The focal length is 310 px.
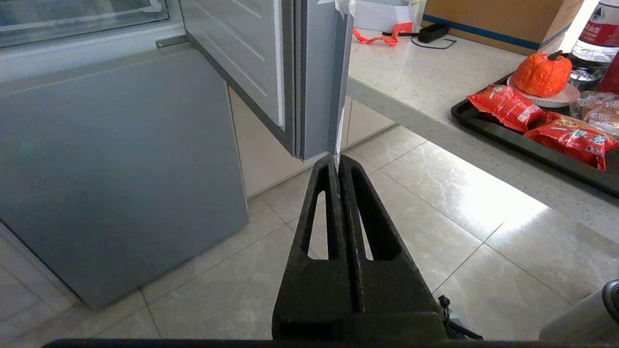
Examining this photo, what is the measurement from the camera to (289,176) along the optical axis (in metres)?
1.417

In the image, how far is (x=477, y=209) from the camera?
1.341m

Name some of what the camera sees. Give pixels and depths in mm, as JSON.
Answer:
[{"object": "tray", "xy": [483, 127], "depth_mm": 398}, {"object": "table", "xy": [411, 92], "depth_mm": 504}]

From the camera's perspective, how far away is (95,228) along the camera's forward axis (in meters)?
0.867

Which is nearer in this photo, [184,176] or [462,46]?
[462,46]

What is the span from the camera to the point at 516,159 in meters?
0.376

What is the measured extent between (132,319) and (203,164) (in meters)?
0.570

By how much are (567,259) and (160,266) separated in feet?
4.948

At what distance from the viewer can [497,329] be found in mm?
1008

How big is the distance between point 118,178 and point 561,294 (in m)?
1.486

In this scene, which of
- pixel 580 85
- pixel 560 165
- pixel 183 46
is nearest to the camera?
pixel 560 165

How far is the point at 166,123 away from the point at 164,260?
50.9cm

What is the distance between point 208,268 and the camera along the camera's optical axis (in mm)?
1140

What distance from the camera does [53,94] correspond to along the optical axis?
66.1 centimetres

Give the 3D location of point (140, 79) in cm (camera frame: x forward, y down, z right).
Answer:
(73.7, -22.9, -40.7)

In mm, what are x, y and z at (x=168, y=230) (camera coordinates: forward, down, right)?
(1022, 181, -470)

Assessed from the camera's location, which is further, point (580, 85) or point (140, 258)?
point (140, 258)

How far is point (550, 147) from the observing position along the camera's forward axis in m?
0.373
